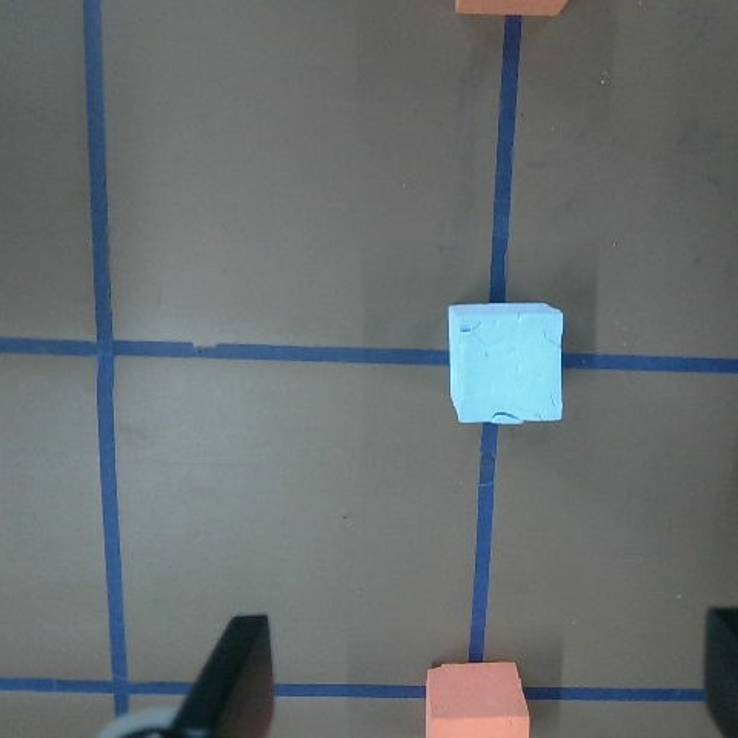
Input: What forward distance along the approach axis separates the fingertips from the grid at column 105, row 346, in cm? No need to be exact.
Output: 29 centimetres
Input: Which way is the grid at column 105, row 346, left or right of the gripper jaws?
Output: Left
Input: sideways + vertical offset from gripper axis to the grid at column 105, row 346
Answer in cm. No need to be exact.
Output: 22 centimetres to the left, 4 centimetres up
